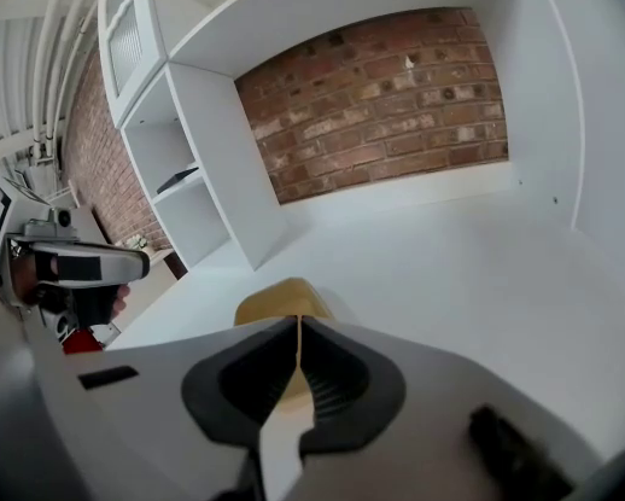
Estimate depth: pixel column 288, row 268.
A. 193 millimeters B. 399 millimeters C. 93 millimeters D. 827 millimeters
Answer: B. 399 millimeters
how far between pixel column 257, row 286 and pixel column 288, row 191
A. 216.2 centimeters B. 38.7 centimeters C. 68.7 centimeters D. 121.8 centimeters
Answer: B. 38.7 centimeters
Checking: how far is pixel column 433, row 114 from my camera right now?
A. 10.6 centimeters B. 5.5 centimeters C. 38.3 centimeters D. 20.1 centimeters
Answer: C. 38.3 centimeters
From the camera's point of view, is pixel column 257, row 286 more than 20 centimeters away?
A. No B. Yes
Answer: B. Yes
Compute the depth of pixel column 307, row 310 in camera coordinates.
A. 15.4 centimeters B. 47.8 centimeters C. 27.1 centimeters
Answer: C. 27.1 centimeters
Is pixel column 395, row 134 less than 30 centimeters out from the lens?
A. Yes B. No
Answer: B. No
